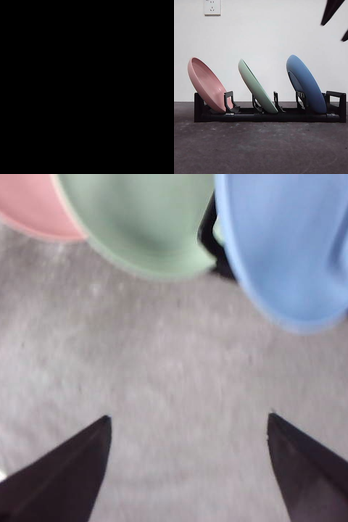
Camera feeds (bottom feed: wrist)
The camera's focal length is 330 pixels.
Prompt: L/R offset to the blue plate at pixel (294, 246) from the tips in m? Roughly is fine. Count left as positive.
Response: -0.08

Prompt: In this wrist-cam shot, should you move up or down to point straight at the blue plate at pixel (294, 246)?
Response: up

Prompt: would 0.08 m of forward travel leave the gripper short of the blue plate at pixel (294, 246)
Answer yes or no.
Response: Yes

